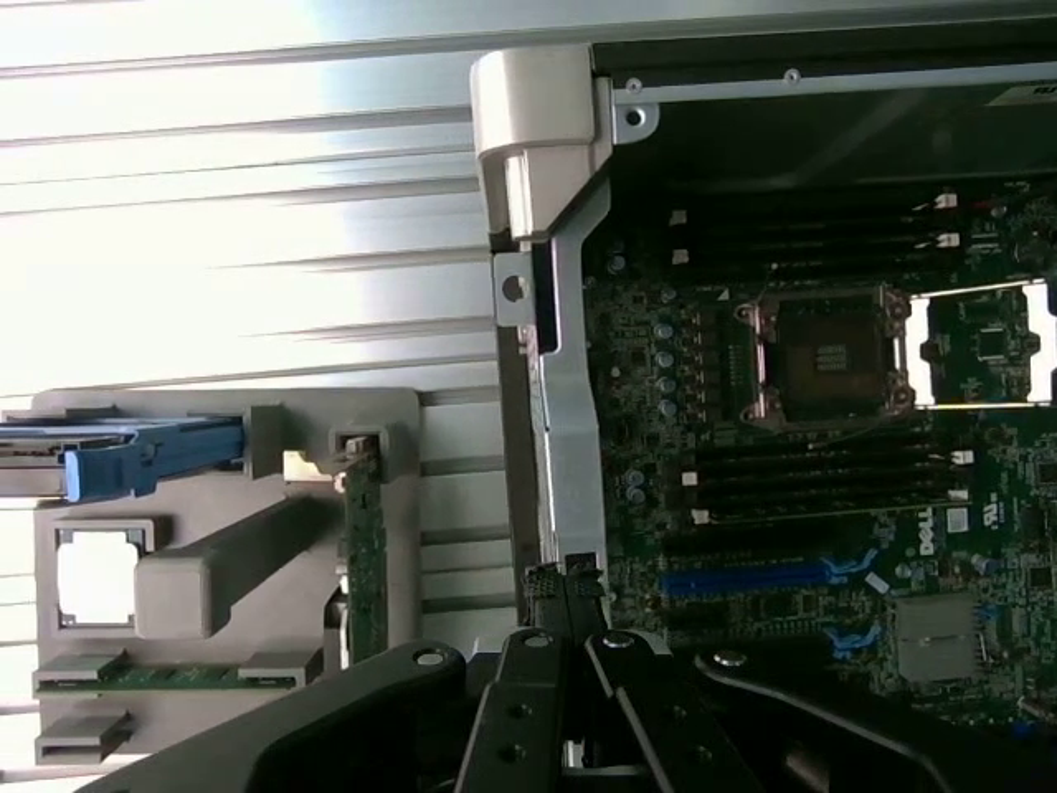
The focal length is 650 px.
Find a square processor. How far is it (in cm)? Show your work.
Pixel: (828, 347)
Opposite edges: (755, 364), (903, 355)
Size in the image = sqrt((903 - 755)^2 + (364 - 355)^2) = 148 px
Physical size: about 8.1 cm
Distance from the camera = focal length * physical size / size in the image = 650 * 8.1 / 148 = 35.6 cm
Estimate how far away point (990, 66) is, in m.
0.216
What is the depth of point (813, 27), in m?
0.360
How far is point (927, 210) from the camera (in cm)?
34.5
